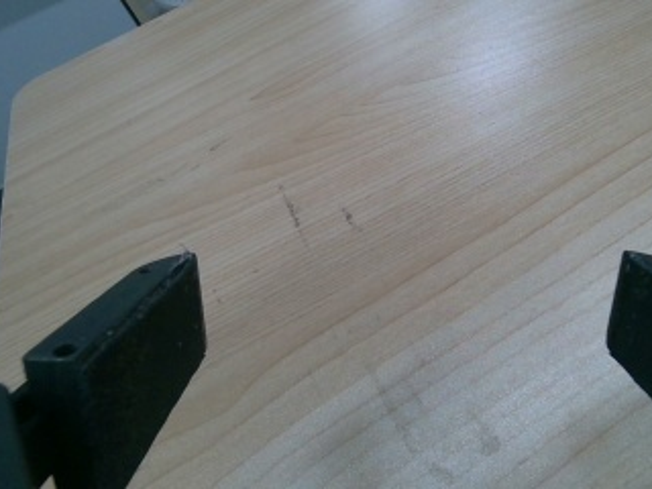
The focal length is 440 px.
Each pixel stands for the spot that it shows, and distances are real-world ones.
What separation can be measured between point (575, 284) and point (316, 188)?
0.381 feet

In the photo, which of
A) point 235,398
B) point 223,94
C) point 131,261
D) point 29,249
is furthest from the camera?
point 223,94

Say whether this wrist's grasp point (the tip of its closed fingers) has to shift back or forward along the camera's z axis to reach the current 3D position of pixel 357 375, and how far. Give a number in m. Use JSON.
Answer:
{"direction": "forward", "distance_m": 0.038}

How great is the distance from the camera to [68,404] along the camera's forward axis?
6.6 centimetres

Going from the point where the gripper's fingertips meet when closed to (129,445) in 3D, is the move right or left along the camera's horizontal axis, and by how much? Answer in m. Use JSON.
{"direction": "left", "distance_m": 0.051}

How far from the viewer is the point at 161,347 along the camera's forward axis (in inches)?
3.34

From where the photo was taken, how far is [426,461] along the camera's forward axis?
0.421 ft

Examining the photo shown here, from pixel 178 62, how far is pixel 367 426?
28.8 cm

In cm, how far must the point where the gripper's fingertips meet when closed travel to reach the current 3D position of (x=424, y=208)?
7.6

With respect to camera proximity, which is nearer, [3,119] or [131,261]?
[131,261]

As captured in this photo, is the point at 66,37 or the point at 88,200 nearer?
the point at 88,200

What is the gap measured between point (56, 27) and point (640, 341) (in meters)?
1.44

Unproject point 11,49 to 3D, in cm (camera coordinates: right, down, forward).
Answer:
(-78.7, -48.9, 116.1)

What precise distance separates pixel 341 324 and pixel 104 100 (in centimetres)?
26.0

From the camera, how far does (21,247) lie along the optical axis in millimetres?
251

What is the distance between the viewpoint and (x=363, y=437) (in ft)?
0.45

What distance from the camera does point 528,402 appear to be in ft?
0.42

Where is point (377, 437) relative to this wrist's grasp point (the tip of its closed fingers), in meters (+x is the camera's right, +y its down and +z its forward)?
(-0.001, 0.053, 0.024)

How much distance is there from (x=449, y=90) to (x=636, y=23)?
0.318ft

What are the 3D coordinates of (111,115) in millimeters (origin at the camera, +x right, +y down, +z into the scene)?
(-144, -87, 307)

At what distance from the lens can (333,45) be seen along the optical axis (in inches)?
10.82

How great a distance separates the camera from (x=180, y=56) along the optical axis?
0.33m

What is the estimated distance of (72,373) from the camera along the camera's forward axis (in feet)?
0.21

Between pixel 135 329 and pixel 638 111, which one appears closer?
pixel 135 329

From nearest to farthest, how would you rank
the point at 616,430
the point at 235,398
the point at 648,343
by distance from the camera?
the point at 648,343
the point at 616,430
the point at 235,398

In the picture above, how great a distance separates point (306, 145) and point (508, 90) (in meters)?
0.10

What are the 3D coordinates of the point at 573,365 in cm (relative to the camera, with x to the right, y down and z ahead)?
(7.6, 3.7, 13.0)
